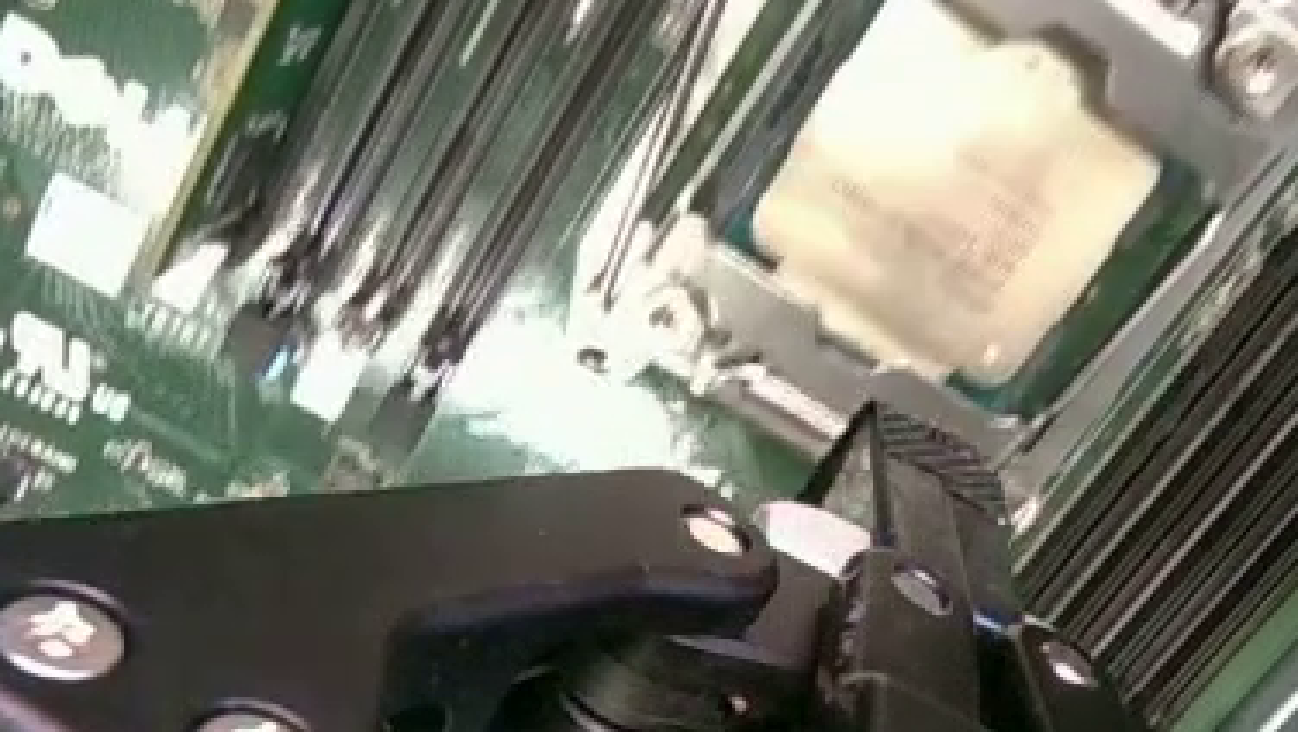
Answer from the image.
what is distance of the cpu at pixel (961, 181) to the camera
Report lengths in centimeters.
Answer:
18.1
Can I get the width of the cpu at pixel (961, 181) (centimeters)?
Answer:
4.5
